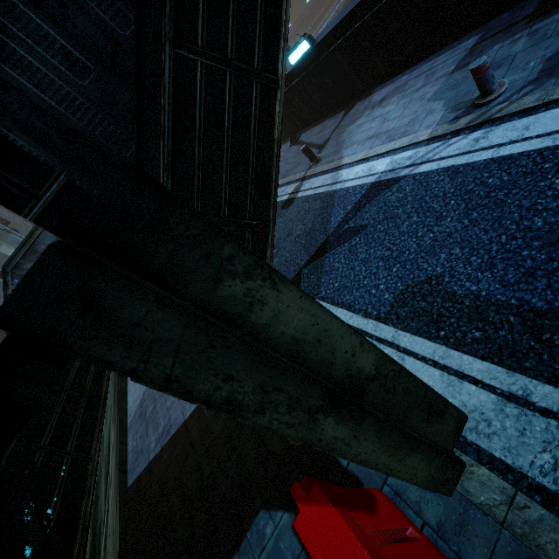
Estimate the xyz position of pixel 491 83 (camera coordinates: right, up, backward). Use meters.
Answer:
(3.34, 3.09, -4.40)

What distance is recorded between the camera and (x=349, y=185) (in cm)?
644

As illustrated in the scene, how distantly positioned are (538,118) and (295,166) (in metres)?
7.32

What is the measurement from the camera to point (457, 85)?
5.46 m

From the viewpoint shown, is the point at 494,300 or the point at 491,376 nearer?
the point at 491,376

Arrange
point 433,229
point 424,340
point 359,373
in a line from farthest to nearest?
1. point 433,229
2. point 424,340
3. point 359,373

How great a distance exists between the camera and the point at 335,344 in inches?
29.1

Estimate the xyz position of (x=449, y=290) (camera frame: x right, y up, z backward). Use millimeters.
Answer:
(2006, -129, -3301)

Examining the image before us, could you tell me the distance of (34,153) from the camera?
112 centimetres

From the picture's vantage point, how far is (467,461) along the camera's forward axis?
234cm

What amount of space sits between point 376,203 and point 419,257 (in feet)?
6.05

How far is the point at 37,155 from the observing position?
1128 millimetres

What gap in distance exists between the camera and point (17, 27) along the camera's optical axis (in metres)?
1.05

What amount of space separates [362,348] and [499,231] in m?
3.45

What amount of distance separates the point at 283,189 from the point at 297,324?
9.62 meters

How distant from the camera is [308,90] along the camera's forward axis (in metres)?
10.1

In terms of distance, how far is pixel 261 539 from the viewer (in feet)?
10.8

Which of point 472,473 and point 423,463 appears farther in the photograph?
point 472,473

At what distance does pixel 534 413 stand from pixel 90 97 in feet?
11.6

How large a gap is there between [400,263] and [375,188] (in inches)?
87.6

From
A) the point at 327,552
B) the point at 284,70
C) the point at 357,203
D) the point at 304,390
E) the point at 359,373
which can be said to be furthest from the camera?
the point at 357,203

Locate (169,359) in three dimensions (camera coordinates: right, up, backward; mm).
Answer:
(-213, -155, -543)
